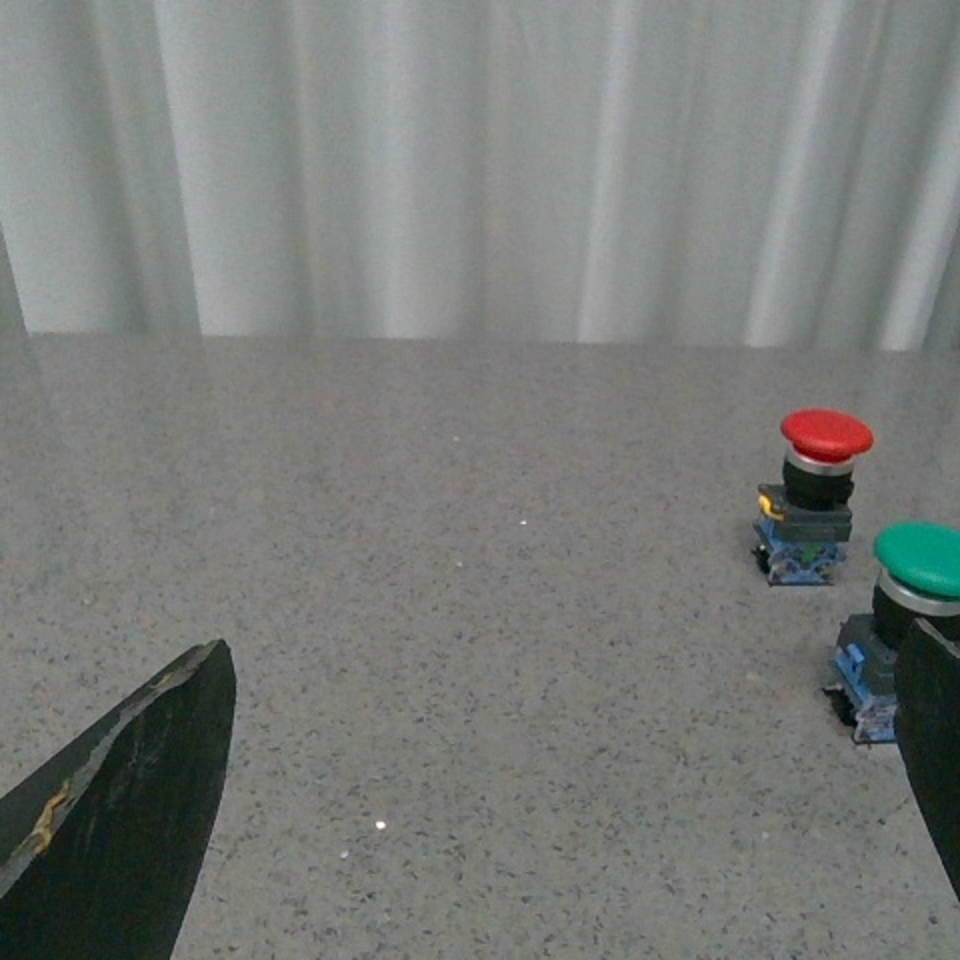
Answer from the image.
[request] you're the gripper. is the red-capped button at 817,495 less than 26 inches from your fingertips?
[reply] yes
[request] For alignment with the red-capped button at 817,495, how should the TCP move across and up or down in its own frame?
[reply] right: 5.5 inches and down: 4.2 inches
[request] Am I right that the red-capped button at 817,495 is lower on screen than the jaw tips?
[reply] no
